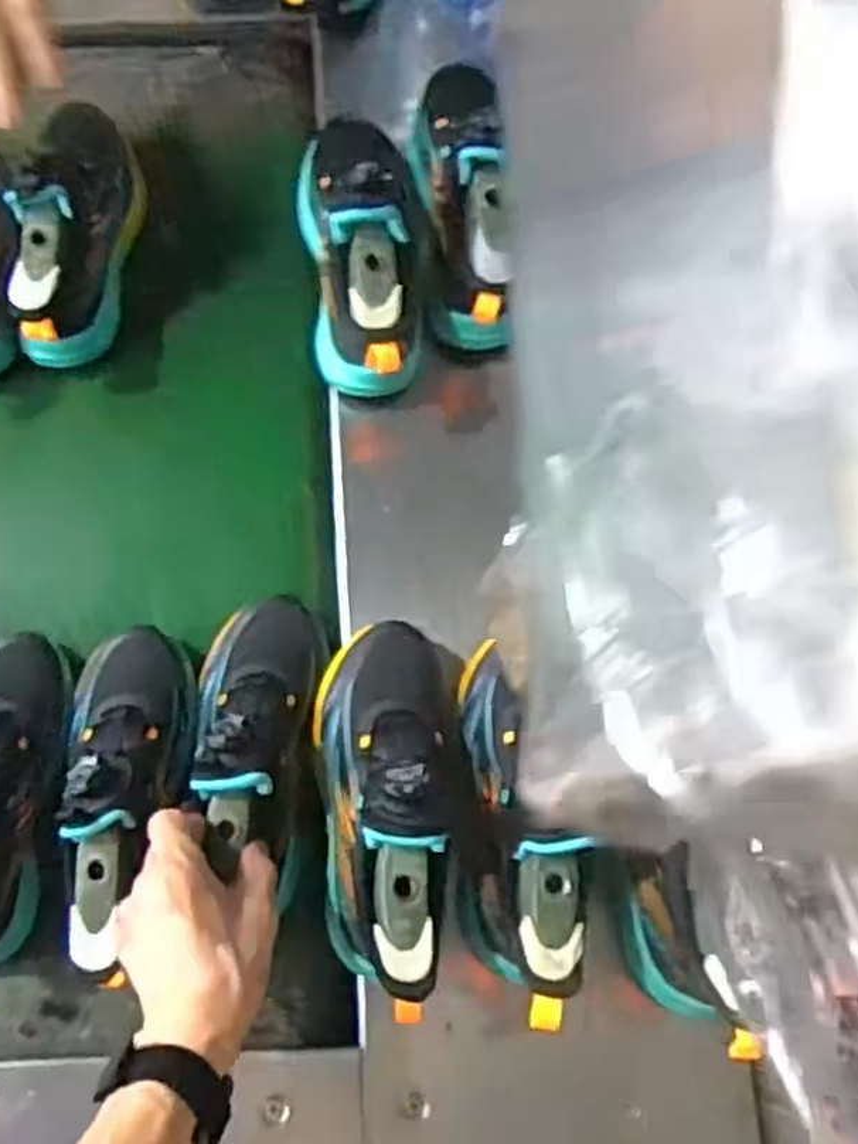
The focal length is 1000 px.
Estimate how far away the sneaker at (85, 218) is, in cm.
75.5
